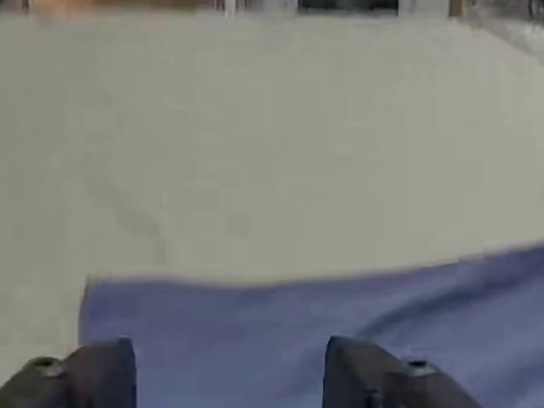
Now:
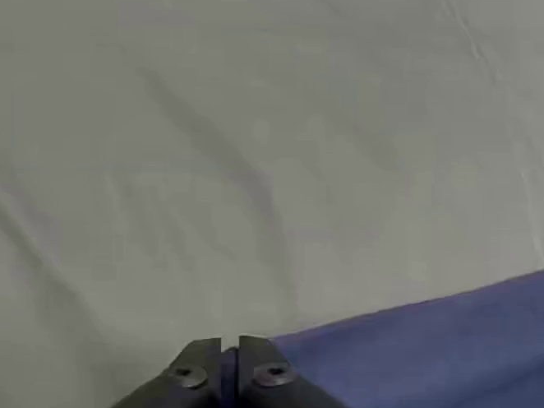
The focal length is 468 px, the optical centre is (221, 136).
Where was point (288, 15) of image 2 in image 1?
[194, 159]
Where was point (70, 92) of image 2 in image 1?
[62, 198]
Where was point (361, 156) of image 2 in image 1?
[221, 227]
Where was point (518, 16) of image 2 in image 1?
[368, 144]
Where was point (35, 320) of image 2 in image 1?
[30, 293]
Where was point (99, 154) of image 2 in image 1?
[74, 225]
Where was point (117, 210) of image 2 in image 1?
[80, 249]
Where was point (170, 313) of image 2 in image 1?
[100, 292]
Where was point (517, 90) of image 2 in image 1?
[348, 188]
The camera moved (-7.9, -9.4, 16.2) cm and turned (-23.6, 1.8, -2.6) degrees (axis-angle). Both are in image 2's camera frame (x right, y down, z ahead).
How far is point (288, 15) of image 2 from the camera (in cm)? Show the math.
Same point in image 1: (194, 159)
Lens distortion: small
Corrected for the turn = (194, 159) rotated by (23.6, -1.8, 2.6) degrees = (180, -44)
Disparity in x = 180 - 288 = -108 px
Pixels from centre = 180 - 221 = -41 px
Depth = (focal length · move right - pixels from centre · move ahead) / disparity = (468 · (-7.9) - (-41) · 16.2) / (-108) = (-3697.2 - (-664.2)) / (-108) = -3033 / (-108) = 28.1 cm
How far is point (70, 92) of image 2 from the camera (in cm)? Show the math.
Same point in image 1: (62, 198)
Lens distortion: too large to triangulate
Depth ≈ 22.5 cm
